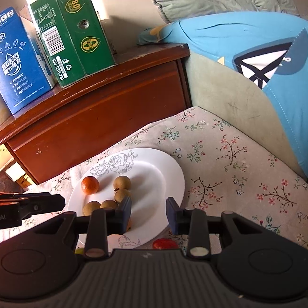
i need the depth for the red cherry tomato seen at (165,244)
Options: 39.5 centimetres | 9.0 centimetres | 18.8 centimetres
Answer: 18.8 centimetres
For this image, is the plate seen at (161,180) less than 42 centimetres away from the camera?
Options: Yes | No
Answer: Yes
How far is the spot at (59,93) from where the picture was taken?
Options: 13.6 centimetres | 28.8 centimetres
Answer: 28.8 centimetres
